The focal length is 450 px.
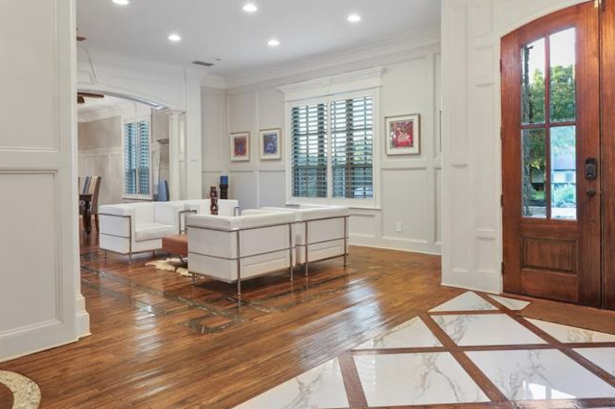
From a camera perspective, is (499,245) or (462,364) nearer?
(462,364)

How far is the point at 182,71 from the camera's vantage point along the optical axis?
7808 mm

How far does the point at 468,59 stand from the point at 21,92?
3.63 m

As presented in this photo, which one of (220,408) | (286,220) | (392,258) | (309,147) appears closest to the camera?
(220,408)

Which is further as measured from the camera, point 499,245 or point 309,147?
point 309,147

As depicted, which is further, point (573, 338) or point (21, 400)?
point (573, 338)

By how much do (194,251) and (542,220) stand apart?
3224mm

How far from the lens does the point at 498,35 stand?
12.9 feet

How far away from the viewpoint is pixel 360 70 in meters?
6.81

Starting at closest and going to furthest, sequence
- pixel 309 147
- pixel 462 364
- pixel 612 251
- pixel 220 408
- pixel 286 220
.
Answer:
pixel 220 408 < pixel 462 364 < pixel 612 251 < pixel 286 220 < pixel 309 147

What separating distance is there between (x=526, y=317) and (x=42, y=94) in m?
3.79

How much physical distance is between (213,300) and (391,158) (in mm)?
3578

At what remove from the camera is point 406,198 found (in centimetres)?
645

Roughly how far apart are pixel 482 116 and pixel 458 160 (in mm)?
476

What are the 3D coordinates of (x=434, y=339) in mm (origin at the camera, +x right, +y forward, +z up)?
(871, 3124, -908)

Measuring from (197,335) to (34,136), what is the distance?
169 cm

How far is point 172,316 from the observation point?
12.0 ft

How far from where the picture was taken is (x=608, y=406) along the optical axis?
2.18 metres

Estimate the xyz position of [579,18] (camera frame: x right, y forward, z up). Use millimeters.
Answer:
(2220, 3518, 1522)

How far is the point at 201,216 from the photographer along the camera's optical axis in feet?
14.6

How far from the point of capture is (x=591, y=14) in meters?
3.46

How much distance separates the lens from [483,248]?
422 centimetres

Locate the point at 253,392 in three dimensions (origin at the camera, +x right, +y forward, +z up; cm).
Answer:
(-28, 242, -96)
